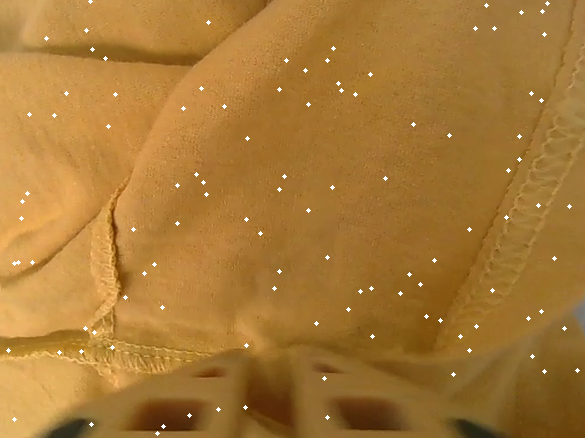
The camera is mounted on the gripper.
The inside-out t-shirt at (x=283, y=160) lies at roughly 99 mm from the camera.
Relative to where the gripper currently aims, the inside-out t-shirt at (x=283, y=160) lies 2 mm right and 36 mm up.
